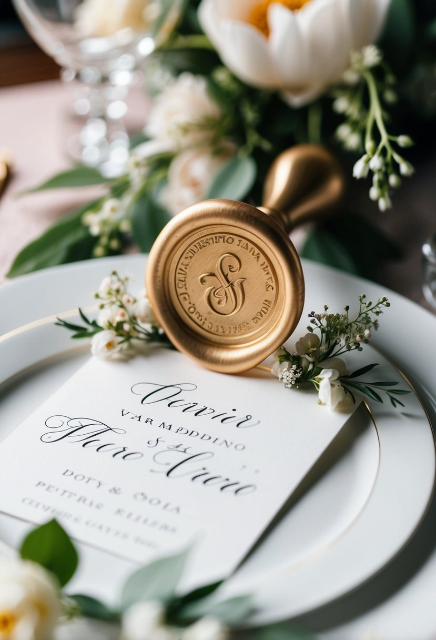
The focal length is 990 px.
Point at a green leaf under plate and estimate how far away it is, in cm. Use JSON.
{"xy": [56, 245], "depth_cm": 47.5}
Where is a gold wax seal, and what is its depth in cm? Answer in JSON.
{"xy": [240, 266], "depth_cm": 38.0}
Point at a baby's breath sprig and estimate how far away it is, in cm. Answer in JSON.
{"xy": [371, 123], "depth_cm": 44.8}
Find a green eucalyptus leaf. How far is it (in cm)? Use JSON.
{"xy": [71, 179], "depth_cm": 51.2}
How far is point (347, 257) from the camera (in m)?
0.466
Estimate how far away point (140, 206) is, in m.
0.491
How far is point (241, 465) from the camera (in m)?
0.352
